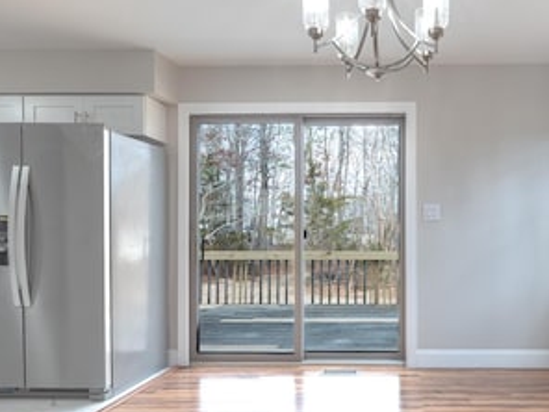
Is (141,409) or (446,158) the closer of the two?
(141,409)

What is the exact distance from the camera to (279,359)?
4.78 metres

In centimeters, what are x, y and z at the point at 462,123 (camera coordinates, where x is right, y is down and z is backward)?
(152, -68, -444)

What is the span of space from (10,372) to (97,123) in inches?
69.1

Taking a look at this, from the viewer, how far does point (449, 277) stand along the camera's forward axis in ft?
14.4

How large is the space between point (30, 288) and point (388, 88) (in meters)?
2.92

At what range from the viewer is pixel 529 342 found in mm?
4202

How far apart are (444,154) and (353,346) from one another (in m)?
1.87

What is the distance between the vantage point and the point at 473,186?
4.38m

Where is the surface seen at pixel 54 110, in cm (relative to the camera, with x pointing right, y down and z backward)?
(-157, -70, -476)

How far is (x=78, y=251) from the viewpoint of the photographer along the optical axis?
13.3ft

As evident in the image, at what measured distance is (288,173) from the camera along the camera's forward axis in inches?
193

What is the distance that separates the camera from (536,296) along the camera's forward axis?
165 inches

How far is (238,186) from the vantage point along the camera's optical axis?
16.4 feet

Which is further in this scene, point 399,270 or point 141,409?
point 399,270

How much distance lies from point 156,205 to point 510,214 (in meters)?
2.80

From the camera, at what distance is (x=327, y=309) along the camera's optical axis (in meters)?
4.95

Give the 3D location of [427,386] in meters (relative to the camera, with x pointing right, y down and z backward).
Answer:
(1.08, 1.29, -3.84)

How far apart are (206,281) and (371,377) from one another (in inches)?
64.8

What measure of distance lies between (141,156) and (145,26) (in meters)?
0.93
